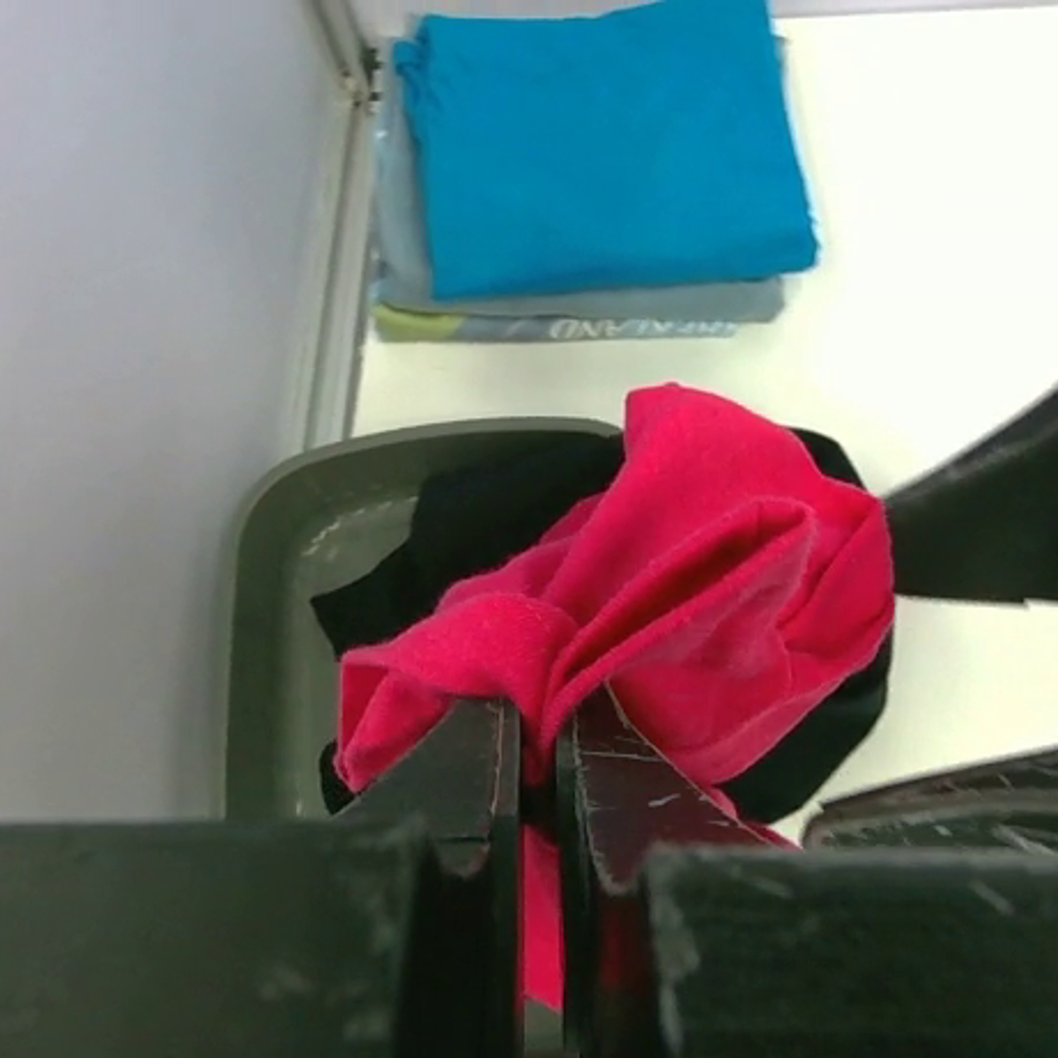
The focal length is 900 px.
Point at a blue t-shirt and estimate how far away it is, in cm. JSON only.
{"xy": [608, 139], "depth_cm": 54.2}
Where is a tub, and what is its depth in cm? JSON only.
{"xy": [258, 587], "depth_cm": 52.1}
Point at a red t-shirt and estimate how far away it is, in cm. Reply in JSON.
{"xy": [711, 576], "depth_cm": 12.9}
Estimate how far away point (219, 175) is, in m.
0.540
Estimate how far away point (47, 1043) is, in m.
0.030
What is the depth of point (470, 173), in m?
0.531
